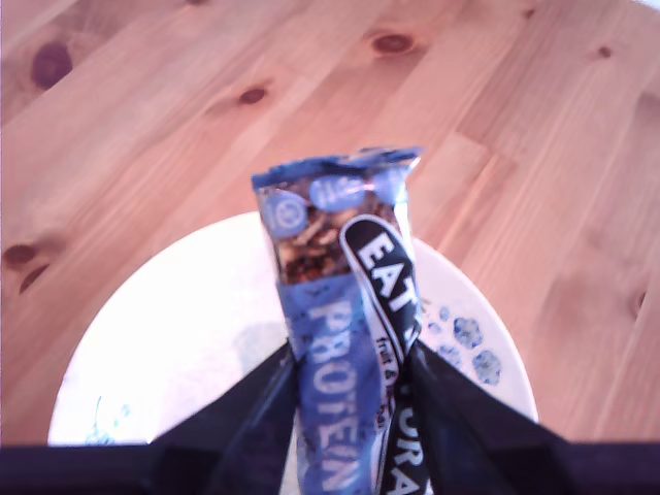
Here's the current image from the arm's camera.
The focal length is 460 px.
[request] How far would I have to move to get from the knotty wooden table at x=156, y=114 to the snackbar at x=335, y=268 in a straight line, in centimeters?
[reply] Looks like 24cm.
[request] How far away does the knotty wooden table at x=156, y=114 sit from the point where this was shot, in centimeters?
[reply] Roughly 30cm from the viewpoint.
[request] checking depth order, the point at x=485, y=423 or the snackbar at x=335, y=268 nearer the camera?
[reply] That's the point at x=485, y=423.
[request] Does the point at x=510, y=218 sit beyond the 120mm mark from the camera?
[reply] yes
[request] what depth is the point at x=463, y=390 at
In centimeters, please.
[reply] The depth is 10cm.
